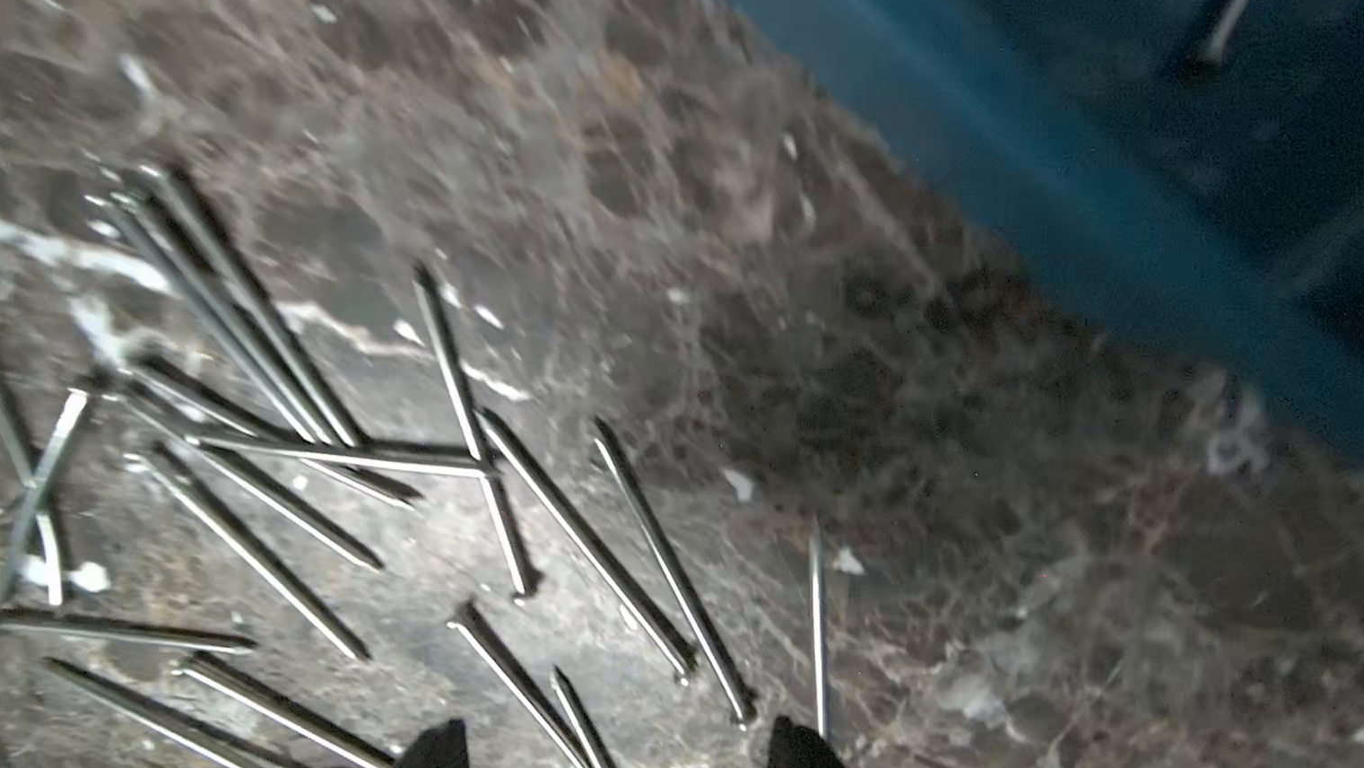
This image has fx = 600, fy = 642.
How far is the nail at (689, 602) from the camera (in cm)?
13.2
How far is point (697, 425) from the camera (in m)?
0.131
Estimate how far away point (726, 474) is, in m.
0.132
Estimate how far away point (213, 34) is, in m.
0.128
